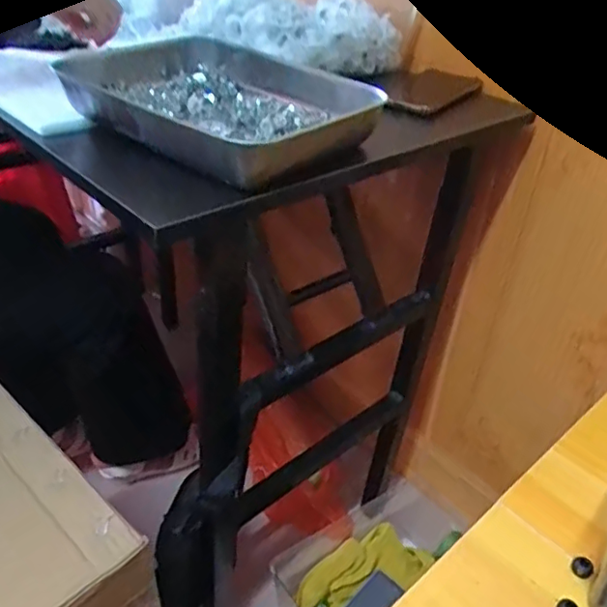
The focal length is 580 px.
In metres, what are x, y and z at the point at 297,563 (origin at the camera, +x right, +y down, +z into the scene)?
(-0.010, 0.435, 0.971)

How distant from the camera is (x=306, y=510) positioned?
110.5 centimetres

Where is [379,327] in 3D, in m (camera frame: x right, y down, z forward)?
(0.093, 0.029, 0.715)

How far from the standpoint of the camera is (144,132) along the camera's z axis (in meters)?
0.481

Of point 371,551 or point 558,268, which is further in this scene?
point 371,551

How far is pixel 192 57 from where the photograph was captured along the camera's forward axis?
66.5cm

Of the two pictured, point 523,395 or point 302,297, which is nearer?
point 302,297

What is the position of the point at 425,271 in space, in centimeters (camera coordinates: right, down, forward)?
(16.3, -4.3, 77.8)

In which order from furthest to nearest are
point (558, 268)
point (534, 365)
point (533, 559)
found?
point (534, 365) > point (558, 268) > point (533, 559)

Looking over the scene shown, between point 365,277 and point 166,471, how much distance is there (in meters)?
0.625

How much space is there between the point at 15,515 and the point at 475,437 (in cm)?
71.0

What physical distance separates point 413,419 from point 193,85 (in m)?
0.701

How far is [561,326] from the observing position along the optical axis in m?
0.779

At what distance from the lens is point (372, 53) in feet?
2.434

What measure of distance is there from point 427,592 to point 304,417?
2.312ft

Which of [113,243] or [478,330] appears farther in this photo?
[113,243]

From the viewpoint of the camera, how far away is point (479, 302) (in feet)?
2.825

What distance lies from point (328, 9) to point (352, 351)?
0.472 metres

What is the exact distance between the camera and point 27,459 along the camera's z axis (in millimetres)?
542

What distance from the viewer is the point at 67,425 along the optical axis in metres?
1.126

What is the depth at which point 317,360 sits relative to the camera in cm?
65.6

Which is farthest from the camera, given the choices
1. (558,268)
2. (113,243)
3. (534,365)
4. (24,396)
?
(113,243)

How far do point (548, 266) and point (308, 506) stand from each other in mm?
635
